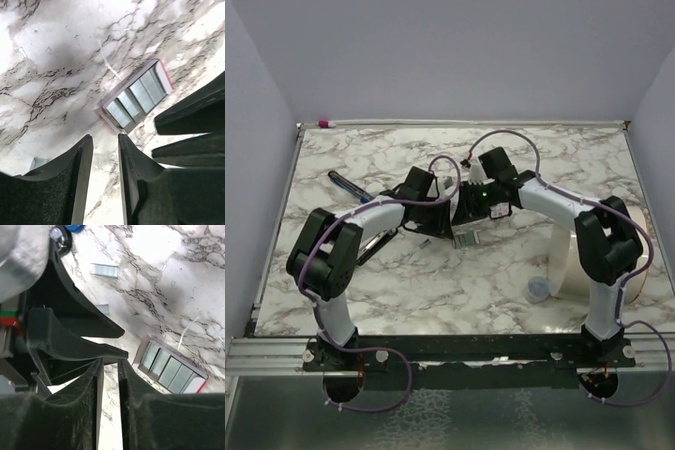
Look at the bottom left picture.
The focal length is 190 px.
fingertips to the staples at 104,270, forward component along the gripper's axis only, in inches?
That'd be 4.8 inches.
